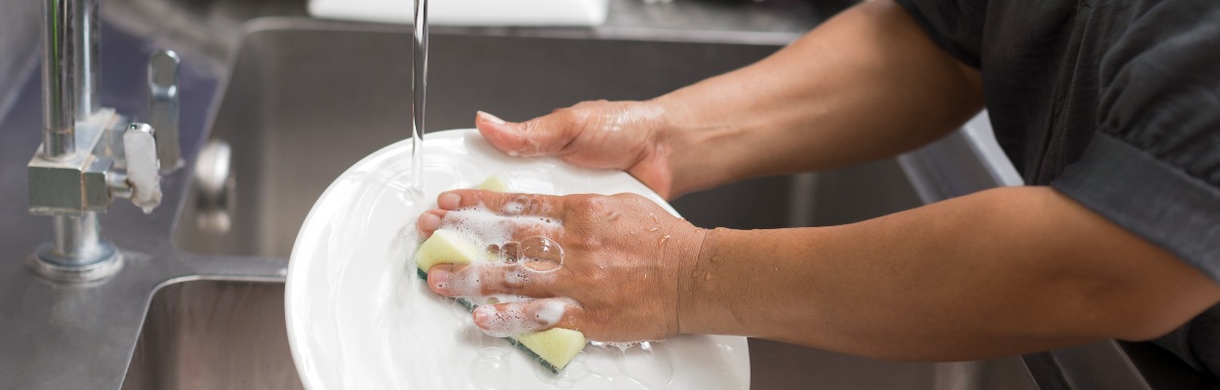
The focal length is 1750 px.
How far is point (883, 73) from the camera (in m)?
1.199
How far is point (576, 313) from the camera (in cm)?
100.9
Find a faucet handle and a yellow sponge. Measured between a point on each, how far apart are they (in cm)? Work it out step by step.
Faucet handle: pixel (165, 106), depth ~ 109.0 cm
Yellow sponge: pixel (468, 253), depth ~ 102.1 cm
Gap in the image plane ~ 21.4 cm
Depth gap = 109.0 - 102.1 = 6.9 cm
Distance = sqrt(gap in the image plane**2 + depth gap**2) = sqrt(21.4**2 + 6.9**2) = 22.5 cm
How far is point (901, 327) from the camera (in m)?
0.923
